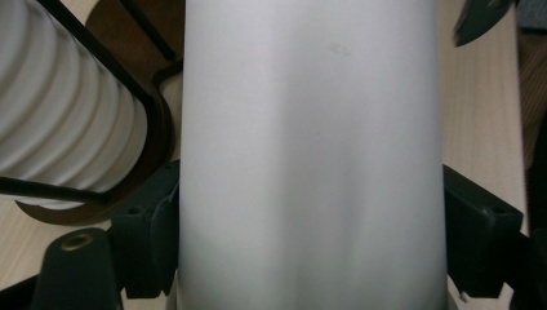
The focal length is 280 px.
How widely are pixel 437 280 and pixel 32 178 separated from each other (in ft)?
0.497

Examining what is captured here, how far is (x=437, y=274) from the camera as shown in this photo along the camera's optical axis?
61 millimetres

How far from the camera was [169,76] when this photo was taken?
195mm

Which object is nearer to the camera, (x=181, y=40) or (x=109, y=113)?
(x=109, y=113)

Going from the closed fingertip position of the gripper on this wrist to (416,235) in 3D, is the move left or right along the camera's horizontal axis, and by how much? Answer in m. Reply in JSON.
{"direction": "right", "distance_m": 0.018}

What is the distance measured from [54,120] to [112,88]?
0.125ft

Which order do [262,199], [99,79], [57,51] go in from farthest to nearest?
[99,79] > [57,51] > [262,199]

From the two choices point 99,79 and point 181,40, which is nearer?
point 99,79

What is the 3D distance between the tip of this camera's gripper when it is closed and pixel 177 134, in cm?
10.0

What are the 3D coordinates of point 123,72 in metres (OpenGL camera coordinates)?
(-0.081, 0.044, -0.150)

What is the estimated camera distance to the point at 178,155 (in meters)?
0.174

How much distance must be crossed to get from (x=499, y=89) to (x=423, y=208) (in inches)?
5.84

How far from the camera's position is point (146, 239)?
60mm

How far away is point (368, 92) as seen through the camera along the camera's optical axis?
5.1 centimetres

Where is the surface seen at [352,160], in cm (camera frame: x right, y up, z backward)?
(1.5, -0.1, -5.2)

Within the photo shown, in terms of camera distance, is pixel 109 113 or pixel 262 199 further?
pixel 109 113

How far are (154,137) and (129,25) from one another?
0.099 metres

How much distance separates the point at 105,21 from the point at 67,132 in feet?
0.439

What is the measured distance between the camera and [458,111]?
0.511 feet

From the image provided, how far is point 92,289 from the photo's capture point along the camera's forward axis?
0.154 feet

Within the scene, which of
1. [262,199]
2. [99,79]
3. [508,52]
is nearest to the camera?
[262,199]

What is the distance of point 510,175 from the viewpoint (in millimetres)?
140

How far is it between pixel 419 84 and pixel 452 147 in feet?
0.384

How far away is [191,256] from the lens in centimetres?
6.2

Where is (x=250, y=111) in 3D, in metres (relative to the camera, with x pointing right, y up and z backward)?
(-0.004, 0.008, -0.052)

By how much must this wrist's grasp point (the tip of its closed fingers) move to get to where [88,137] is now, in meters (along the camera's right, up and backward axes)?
(-0.096, 0.014, -0.016)

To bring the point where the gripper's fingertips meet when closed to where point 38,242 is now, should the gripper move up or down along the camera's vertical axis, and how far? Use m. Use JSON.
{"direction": "down", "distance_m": 0.046}
